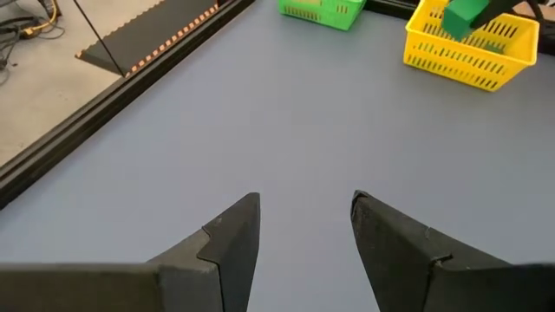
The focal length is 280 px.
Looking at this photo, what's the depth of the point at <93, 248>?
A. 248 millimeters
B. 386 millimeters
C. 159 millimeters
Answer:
A
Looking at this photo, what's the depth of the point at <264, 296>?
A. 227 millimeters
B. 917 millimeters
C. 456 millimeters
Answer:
A
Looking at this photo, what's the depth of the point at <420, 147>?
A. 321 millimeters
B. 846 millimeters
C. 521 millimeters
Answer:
A
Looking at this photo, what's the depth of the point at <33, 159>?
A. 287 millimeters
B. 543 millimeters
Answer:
A
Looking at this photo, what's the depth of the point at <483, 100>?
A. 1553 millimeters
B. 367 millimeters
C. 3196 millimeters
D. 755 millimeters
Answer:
B
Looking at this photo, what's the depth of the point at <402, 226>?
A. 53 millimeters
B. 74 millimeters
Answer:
B
